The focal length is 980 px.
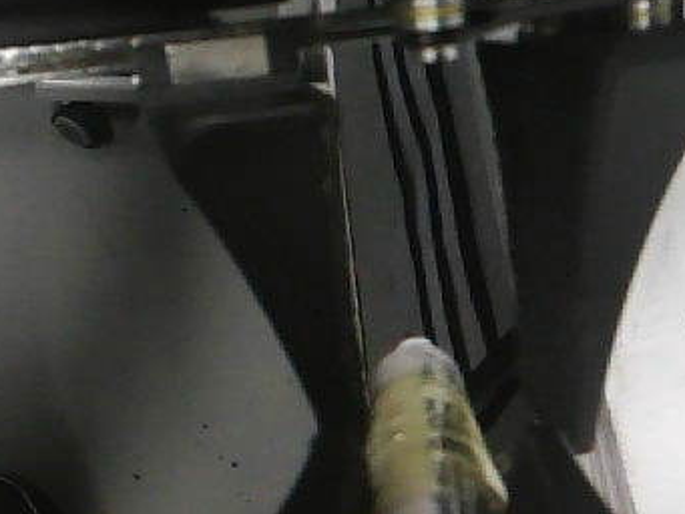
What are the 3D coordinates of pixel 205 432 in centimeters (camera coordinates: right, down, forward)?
(-16.4, 21.3, 122.3)

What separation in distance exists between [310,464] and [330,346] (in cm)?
3.8

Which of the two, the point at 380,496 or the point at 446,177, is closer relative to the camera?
the point at 380,496

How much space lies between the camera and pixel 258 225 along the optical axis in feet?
0.494

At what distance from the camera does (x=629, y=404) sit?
0.876ft

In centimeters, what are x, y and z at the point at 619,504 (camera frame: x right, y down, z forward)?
(7.4, 6.6, 25.9)

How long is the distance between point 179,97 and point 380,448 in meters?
0.060

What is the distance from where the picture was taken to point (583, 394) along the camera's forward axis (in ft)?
0.609

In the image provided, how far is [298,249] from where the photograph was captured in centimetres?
15.2

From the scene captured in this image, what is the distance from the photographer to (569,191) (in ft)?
0.551

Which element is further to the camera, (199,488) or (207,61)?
(199,488)

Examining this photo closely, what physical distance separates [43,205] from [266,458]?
0.451m

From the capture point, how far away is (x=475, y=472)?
0.103m

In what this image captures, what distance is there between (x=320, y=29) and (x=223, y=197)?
32 millimetres

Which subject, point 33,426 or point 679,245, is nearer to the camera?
point 679,245

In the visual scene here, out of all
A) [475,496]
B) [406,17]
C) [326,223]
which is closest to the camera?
[475,496]

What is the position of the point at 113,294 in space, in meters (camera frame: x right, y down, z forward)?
(-0.290, 0.047, 1.297)

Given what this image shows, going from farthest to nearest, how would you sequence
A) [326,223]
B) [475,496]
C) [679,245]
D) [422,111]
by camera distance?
[422,111] > [679,245] > [326,223] > [475,496]

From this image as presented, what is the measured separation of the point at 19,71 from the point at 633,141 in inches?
3.65

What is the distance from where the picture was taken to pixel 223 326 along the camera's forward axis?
4.215ft

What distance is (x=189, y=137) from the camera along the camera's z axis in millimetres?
142

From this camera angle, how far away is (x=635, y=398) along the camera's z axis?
0.266m
